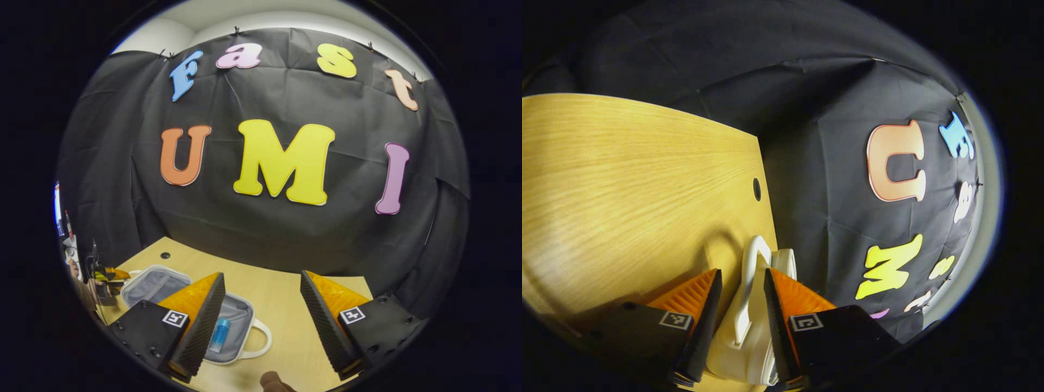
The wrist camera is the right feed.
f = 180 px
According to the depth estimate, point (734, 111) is 0.406 m from the camera.
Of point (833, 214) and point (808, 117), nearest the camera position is point (808, 117).
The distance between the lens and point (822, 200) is 0.481 m.
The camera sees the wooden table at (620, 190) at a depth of 0.060 m.
